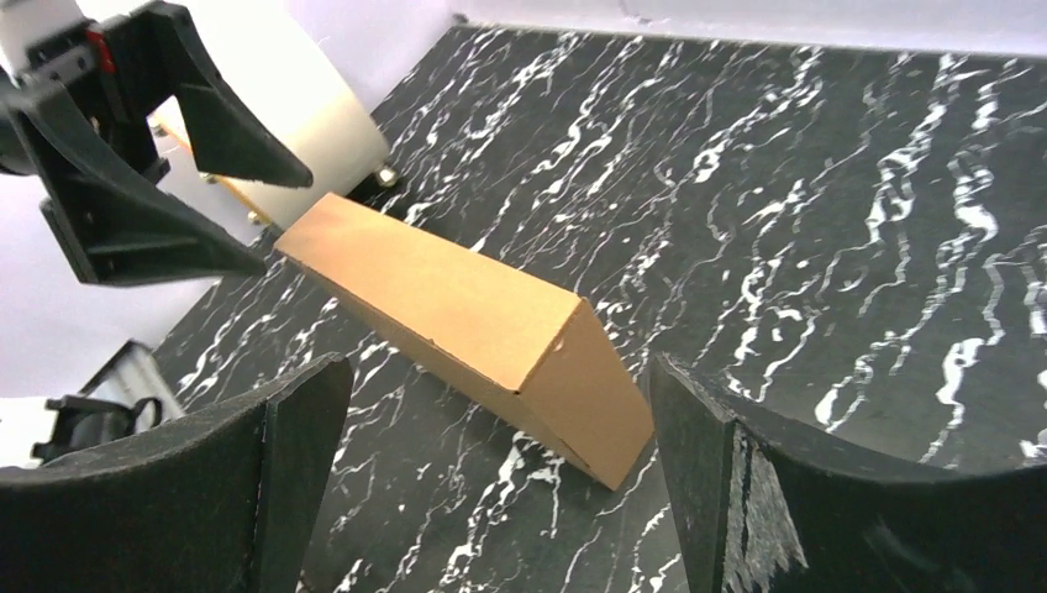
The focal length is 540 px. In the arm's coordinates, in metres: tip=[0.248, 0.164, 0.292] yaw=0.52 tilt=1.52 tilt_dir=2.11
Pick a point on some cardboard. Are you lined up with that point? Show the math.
Cardboard: pixel (503, 334)
Going straight down, the gripper lands at: (680, 558)
Error right in the picture ≈ -0.043 m
Error up in the picture ≈ 0.078 m
Picture right, in the arm's axes = (cos(yaw), sin(yaw)) = (cos(0.52), sin(0.52)) = (0.868, 0.497)
Picture up, in the arm's axes = (-sin(yaw), cos(yaw)) = (-0.497, 0.868)
Move = error right × picture right + error up × picture up = -0.043 × (0.868, 0.497) + 0.078 × (-0.497, 0.868) = (-0.076, 0.046) m
Target = tip + move = (0.248, 0.164) + (-0.076, 0.046) = (0.172, 0.210) m
Distance to move = √((-0.076)² + 0.046²) = 0.089 m
Lined up (within 0.02 m)? 0.089 ≥ 0.02, so no
